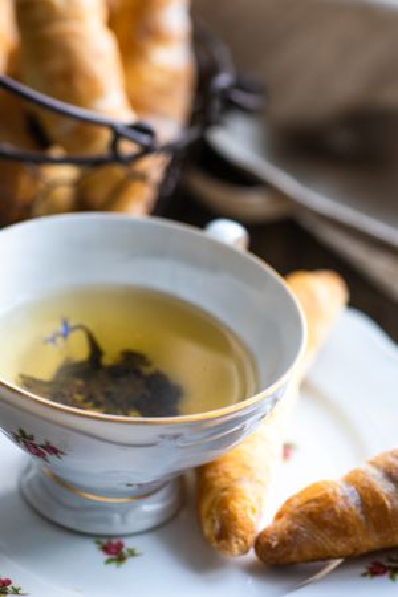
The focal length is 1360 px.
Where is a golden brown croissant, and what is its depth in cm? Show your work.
Position in the image: (264, 446)
Opposite edges: (216, 547), (333, 273)
Size in pixels = √((333 - 216)² + (547 - 273)²) = 298 px
Physical size ≈ 8.9 cm
Distance from the camera = focal length × physical size / size in pixels = 1360 × 8.9 / 298 = 40.6 cm
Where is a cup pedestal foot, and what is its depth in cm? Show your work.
Position in the image: (98, 507)
Opposite edges: (23, 495), (174, 514)
Size in pixels = √((174 - 23)² + (514 - 495)²) = 152 px
Physical size ≈ 4.4 cm
Distance from the camera = focal length × physical size / size in pixels = 1360 × 4.4 / 152 = 39.4 cm
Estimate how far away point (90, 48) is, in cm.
52.0
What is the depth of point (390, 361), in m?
0.483
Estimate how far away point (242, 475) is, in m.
0.403
